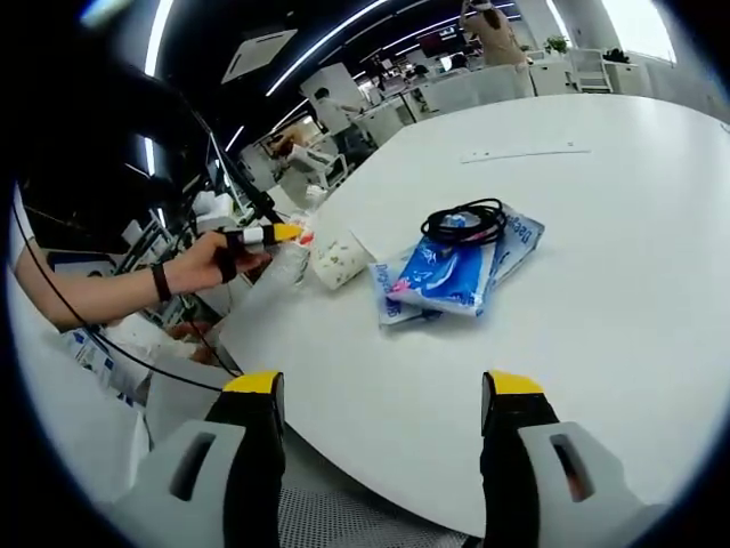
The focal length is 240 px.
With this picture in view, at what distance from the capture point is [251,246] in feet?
1.122

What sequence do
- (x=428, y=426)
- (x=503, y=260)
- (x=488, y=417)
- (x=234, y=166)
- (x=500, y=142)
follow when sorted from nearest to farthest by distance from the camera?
(x=488, y=417) → (x=428, y=426) → (x=503, y=260) → (x=500, y=142) → (x=234, y=166)

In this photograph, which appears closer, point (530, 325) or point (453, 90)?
point (530, 325)

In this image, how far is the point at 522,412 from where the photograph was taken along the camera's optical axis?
2.52 inches

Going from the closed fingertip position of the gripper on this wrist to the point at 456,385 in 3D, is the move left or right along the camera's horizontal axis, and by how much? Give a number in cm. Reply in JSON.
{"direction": "right", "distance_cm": 5.9}

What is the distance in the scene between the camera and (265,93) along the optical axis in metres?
3.618

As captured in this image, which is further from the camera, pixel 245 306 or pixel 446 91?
pixel 446 91

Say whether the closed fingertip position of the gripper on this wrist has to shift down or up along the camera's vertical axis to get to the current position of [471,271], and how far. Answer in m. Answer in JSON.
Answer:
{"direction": "up", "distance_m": 0.051}

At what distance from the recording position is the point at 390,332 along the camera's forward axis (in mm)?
266

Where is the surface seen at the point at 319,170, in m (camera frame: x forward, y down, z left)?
(2.387, -1.033, 0.613)

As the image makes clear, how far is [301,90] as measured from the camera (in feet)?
12.465

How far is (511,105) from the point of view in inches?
25.30

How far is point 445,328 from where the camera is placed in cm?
23.4

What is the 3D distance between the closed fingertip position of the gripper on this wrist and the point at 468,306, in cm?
11.2

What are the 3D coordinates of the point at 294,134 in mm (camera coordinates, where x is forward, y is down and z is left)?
(2233, -1451, 898)

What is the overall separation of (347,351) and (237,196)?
48.9 cm

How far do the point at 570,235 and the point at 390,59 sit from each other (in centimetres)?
366.9

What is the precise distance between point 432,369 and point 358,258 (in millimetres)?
187

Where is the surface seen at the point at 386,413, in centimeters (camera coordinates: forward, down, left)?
(19.8, 13.9, -0.8)

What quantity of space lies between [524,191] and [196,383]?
588mm

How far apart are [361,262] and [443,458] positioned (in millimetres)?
268

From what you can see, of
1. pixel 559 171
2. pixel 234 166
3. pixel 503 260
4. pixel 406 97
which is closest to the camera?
pixel 503 260

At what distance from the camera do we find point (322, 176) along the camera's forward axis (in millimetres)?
2428

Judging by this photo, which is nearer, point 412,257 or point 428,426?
point 428,426

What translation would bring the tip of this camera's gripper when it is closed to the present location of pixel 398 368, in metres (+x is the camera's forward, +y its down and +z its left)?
(0.100, 0.047, -0.010)

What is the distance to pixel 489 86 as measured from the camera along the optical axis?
2.604 ft

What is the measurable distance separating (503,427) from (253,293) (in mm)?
604
